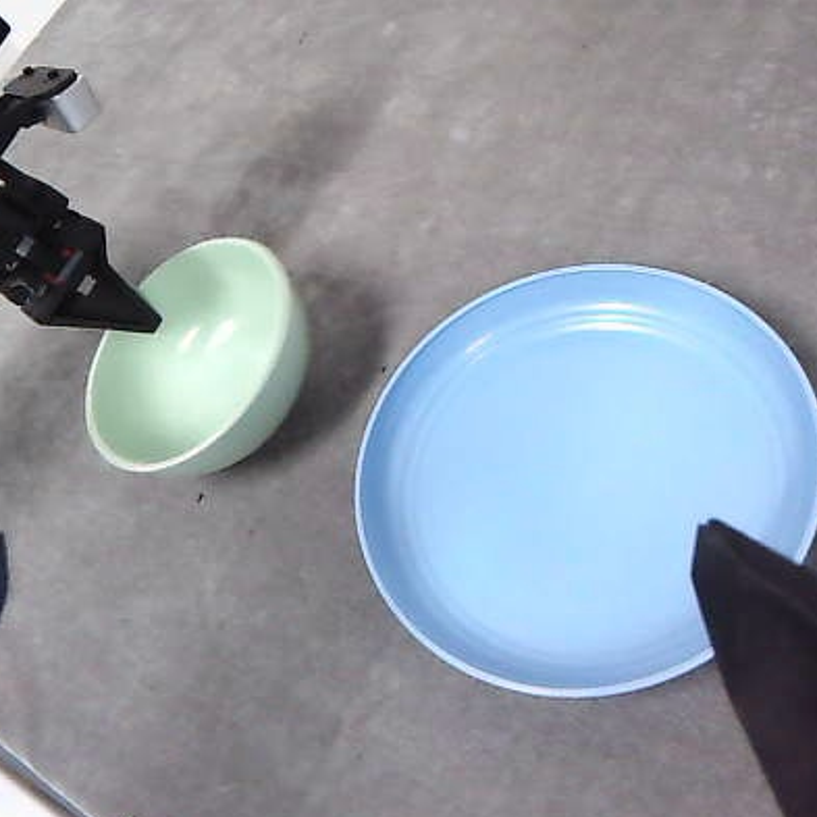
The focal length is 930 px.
**If this photo were cropped to just its right half, would most of the green bowl near column 198, row 358 survive the crop?**
no

**For the shortest reach from an image edge to the green bowl near column 198, row 358, should the arm enter from the left or right edge?**
left

